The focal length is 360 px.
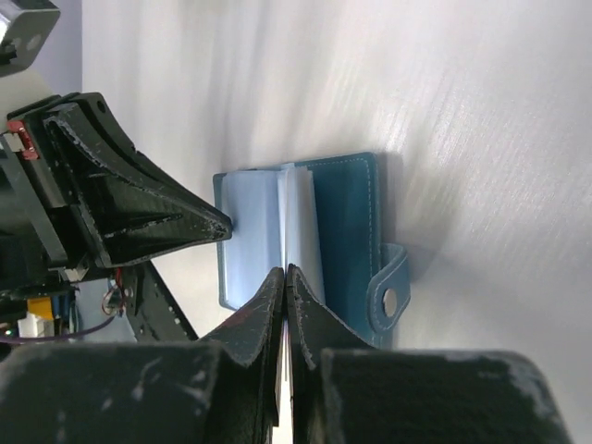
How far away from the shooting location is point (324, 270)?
7.38 inches

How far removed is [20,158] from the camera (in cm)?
18.3

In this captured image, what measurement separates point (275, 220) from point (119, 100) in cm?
36.2

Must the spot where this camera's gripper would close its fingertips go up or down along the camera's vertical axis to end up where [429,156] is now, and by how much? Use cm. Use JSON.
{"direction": "up", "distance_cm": 4.8}

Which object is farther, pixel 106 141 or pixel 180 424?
pixel 106 141

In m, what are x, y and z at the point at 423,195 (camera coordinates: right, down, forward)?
(0.053, -0.012, 0.152)

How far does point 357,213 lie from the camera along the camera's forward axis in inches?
6.71

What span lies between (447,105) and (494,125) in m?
0.020

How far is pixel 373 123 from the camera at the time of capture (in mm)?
168

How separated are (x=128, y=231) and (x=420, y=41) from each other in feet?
0.637

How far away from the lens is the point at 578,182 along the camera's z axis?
0.365ft

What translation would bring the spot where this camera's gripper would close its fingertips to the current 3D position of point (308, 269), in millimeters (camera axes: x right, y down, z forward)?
(10, 1, 26)

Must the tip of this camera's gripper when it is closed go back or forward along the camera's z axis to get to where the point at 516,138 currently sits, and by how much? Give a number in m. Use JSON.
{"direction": "back", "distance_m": 0.026}

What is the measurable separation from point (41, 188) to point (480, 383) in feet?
0.739

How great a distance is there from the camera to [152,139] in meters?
0.387

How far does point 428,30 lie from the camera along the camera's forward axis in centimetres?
14.3

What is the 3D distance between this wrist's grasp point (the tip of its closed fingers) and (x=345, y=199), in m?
0.050

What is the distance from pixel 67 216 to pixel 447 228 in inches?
8.16

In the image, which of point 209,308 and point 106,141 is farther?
point 209,308

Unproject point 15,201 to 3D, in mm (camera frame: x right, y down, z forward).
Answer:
(-159, -14, 203)

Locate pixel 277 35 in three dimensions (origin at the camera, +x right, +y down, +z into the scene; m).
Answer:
(-0.011, -0.112, 0.213)

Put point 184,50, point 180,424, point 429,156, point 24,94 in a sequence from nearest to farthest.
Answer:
1. point 180,424
2. point 429,156
3. point 24,94
4. point 184,50

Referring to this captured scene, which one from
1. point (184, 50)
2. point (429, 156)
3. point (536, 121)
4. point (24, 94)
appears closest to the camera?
point (536, 121)

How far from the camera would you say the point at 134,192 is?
0.219 meters

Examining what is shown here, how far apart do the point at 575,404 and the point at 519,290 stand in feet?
0.128

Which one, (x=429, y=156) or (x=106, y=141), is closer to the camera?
(x=429, y=156)

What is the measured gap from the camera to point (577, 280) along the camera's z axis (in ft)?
0.374
